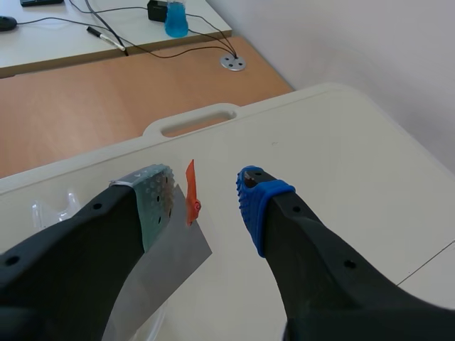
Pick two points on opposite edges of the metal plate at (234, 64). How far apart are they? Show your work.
Physical size ≈ 7.4 cm
Opposite edges: (219, 60), (245, 65)
Size in the image = √((245 − 219)² + (65 − 60)²) = 26 px
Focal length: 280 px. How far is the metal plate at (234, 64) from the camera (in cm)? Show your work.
Depth = focal length × physical size ÷ size in the image = 280 × 7.4 ÷ 26 = 79.7 cm
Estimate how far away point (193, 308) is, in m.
0.232
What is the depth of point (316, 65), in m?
0.674
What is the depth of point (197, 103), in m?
0.673
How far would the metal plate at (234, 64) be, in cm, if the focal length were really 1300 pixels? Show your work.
Depth = focal length × physical size ÷ size in the image = 1300 × 7.4 ÷ 26 = 370.0 cm
